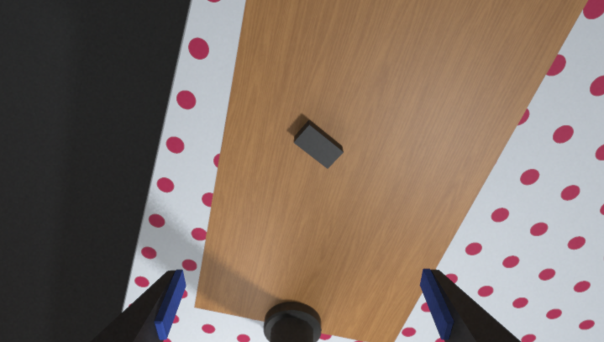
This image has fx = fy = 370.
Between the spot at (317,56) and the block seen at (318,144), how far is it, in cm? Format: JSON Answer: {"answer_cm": 9.4}
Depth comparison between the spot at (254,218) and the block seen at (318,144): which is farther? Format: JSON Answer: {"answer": "spot at (254,218)"}
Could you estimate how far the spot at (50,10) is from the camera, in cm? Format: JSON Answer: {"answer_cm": 115.2}
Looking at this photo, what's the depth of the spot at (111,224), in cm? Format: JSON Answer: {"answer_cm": 151.0}
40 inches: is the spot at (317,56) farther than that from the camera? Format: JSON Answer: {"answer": false}
